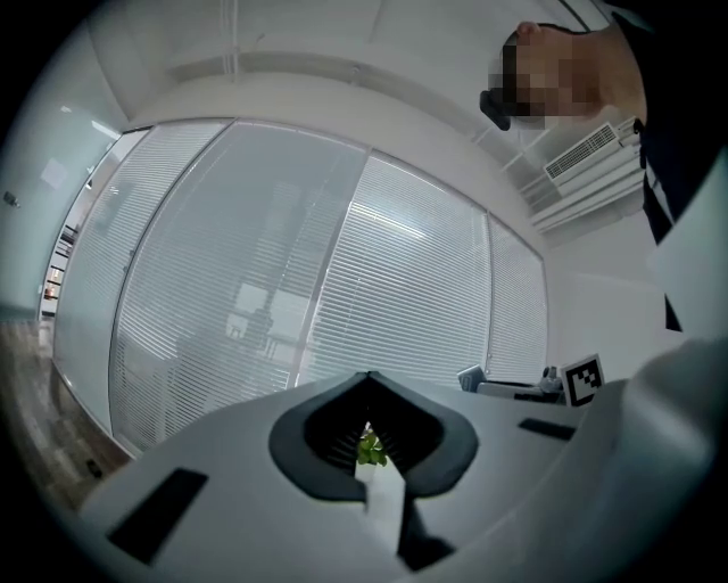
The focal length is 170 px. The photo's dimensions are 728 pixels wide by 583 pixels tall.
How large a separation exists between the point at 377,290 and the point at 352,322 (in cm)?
18.3

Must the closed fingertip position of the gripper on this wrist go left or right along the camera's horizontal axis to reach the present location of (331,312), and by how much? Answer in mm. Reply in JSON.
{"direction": "left", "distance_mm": 151}

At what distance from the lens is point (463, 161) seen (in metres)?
1.203

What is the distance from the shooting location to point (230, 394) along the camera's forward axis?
1.694 feet

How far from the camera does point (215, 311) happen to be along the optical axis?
1.827ft

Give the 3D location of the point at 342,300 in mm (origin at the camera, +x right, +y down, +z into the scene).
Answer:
(-98, 35, 724)

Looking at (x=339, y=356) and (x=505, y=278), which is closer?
(x=339, y=356)

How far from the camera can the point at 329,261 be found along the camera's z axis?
73.7cm

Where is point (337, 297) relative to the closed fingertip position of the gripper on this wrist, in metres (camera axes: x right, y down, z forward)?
(-0.129, -0.028, 0.609)

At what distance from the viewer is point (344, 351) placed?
27.02 inches

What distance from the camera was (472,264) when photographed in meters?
0.980

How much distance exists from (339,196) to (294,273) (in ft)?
1.517

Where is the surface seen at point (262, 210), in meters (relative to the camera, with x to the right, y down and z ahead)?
(-0.479, -0.378, 0.677)

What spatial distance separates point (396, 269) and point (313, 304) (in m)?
0.420

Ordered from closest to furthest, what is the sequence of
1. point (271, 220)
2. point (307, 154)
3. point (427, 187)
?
point (271, 220), point (307, 154), point (427, 187)

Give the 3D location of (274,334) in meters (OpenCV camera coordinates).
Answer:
(-0.360, 0.167, 0.620)

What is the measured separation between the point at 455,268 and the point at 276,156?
1.200 metres

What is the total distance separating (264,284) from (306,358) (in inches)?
13.61

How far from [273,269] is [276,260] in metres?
0.042

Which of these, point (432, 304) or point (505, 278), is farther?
point (505, 278)

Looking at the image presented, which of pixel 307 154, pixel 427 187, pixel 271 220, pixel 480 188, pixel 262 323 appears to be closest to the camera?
pixel 262 323

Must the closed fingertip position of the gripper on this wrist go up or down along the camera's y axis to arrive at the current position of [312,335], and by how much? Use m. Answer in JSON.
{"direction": "down", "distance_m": 0.122}

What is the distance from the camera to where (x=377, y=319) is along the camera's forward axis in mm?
748

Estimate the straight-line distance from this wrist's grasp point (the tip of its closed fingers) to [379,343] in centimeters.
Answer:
64.6

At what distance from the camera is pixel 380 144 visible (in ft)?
3.089

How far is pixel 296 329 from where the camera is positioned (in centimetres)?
64.9
